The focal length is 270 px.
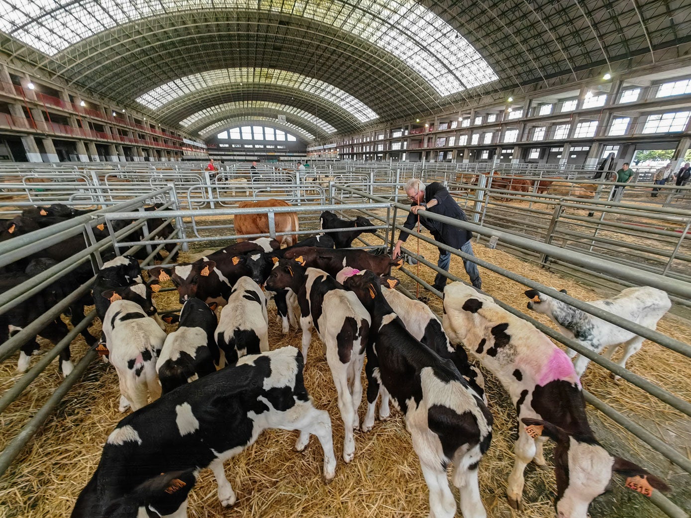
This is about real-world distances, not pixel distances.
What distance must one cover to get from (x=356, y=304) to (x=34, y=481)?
101 inches

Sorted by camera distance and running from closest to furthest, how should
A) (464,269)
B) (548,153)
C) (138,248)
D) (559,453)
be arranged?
(559,453), (138,248), (464,269), (548,153)

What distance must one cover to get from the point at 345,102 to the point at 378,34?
2370 cm

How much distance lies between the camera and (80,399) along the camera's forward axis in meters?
2.49

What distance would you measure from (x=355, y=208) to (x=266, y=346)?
7.47ft

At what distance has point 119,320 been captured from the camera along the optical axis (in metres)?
2.38

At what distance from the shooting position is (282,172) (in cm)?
1723

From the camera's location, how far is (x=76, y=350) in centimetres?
309

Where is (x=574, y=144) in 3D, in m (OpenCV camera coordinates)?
(21.66, -10.81, 25.75)

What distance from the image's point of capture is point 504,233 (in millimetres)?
2367

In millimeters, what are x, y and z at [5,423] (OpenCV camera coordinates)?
(-2812, 1363, 2248)

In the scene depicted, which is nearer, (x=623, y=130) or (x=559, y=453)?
(x=559, y=453)

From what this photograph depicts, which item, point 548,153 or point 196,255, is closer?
point 196,255

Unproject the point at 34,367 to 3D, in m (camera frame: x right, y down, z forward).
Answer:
(-2.41, 0.84, 2.11)

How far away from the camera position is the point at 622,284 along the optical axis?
4.88 m

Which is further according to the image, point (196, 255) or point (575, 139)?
point (575, 139)

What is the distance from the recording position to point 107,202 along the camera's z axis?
507cm

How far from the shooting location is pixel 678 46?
64.4 ft

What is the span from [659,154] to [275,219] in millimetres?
47565

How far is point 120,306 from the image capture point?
102 inches

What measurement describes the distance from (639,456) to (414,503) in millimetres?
1936

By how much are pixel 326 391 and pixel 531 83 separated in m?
38.9

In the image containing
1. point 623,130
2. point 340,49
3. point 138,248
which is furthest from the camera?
point 340,49
